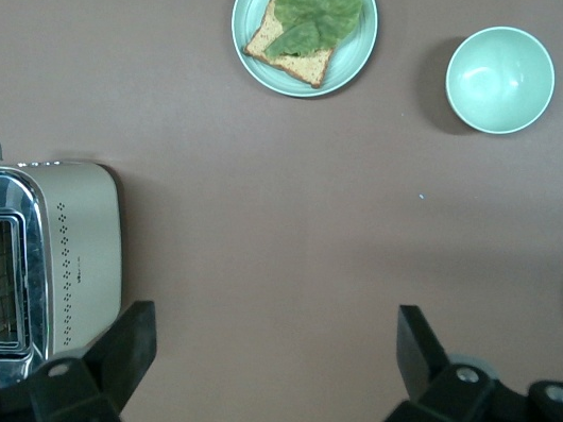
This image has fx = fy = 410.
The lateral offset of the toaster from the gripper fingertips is 27 cm left.
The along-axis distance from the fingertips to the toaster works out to 27 cm.
